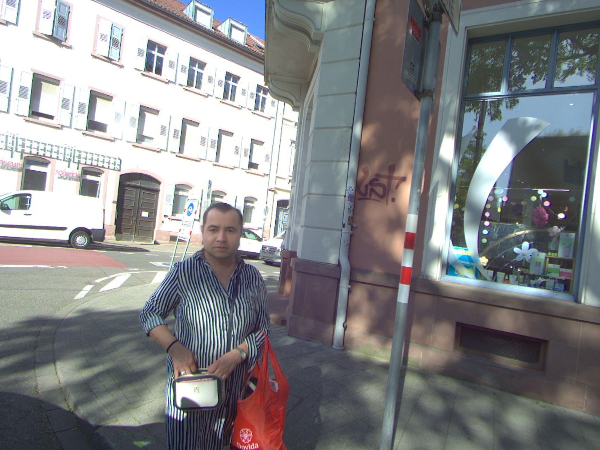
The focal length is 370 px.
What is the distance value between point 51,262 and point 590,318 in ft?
35.7

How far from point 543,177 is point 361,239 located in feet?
30.7

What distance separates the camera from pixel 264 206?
2483 cm

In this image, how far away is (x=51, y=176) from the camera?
56.2ft

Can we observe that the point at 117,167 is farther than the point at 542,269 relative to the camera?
Yes

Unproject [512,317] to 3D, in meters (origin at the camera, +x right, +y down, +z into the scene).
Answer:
(2.02, 0.85, 3.61)

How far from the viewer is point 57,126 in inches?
675

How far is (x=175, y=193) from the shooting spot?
69.5ft

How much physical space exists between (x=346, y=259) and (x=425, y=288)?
2.95 feet

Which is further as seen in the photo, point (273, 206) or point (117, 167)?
point (273, 206)

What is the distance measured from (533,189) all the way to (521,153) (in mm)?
10717

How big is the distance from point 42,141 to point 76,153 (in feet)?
4.69

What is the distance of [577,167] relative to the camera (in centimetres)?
708

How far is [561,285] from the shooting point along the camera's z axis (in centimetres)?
380

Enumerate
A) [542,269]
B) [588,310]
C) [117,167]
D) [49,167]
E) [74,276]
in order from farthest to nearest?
[117,167] > [49,167] > [74,276] > [542,269] > [588,310]

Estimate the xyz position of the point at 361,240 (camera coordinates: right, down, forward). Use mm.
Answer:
(723, 179, 4406)

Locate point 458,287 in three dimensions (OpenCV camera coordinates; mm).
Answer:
(1667, 632, 3980)

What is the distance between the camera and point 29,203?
1244cm

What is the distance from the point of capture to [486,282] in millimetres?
3982

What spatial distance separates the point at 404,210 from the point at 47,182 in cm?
1859

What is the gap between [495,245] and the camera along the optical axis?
5.28 meters

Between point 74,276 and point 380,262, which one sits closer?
point 380,262

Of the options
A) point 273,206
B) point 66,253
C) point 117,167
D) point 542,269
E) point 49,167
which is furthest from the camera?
point 273,206
